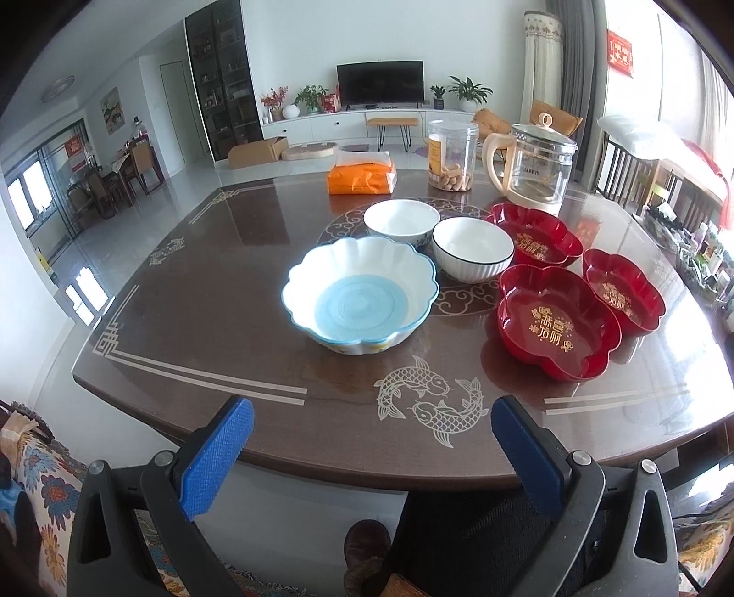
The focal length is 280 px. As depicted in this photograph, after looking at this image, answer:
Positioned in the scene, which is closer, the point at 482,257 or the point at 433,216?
the point at 482,257

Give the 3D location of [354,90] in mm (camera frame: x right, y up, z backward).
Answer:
(-171, 2282, -2192)

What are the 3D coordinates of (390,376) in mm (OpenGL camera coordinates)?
(20, -62, -289)

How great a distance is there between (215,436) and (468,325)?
30.1 cm

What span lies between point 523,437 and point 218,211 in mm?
770

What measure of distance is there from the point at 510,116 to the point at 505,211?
2743mm

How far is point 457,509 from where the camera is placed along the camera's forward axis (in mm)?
232

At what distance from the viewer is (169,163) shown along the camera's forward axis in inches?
117.49

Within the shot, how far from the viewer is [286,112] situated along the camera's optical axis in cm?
233.6

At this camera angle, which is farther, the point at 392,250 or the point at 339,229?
the point at 339,229

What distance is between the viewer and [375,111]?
2260mm

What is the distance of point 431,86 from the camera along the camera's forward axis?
6.759ft

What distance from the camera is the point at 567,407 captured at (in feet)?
0.785

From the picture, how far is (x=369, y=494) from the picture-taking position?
2.376 ft

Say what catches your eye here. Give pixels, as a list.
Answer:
- dark glass-topped table [184,322]

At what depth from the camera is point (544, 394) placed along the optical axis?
25.4cm

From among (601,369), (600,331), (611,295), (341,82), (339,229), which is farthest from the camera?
(341,82)

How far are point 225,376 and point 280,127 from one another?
3.115 m
